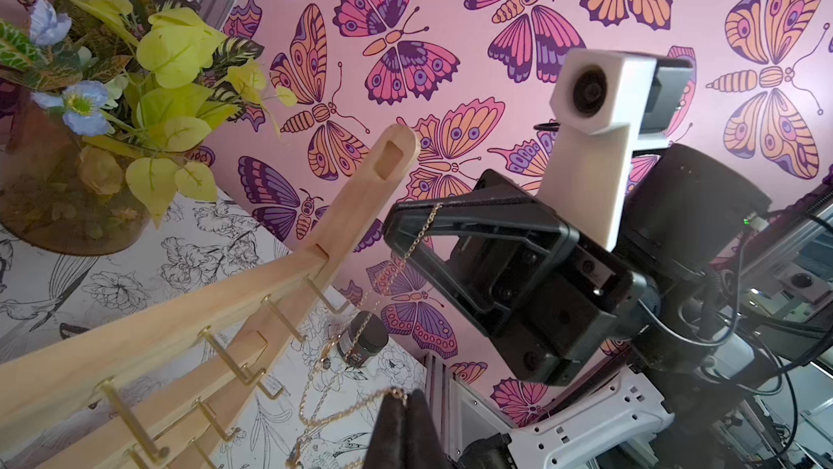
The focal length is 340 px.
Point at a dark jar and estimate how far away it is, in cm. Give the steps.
Position in the image: (373, 340)
Edges: (348, 326), (376, 354)
Size in pixels = sqrt((376 - 348)**2 + (354 - 326)**2) = 40 px
Actual size ~ 6.3 cm
Distance from the camera = focal length * actual size / size in pixels = 340 * 6.3 / 40 = 53.5 cm
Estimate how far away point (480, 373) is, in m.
0.77
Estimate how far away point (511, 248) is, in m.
0.17
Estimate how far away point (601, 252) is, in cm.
16.5
